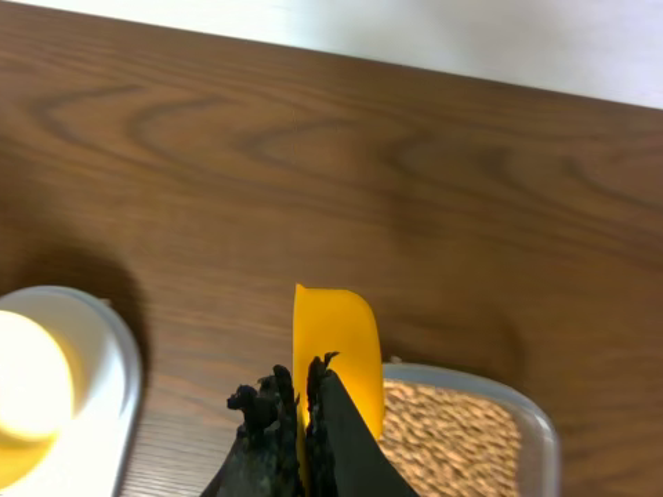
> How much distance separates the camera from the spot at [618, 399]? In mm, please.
412 mm
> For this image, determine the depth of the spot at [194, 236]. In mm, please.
387 mm
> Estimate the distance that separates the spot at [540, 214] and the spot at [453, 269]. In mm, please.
98 mm
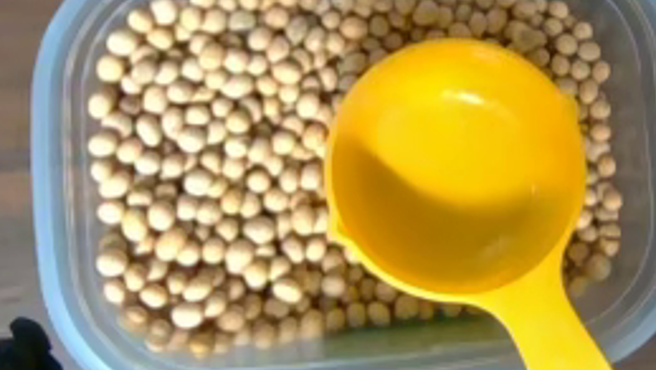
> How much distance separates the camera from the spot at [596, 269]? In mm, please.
220 mm
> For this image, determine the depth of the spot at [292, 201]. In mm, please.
223 mm
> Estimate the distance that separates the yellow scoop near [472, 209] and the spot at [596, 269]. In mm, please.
41 mm
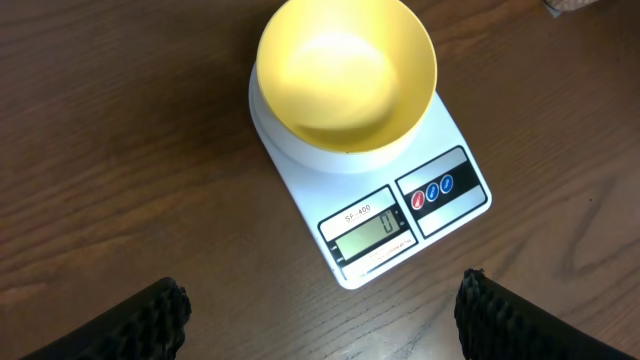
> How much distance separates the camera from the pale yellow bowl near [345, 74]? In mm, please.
255 mm
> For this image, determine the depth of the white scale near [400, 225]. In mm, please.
266 mm
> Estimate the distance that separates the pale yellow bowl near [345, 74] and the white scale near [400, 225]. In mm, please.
129 mm
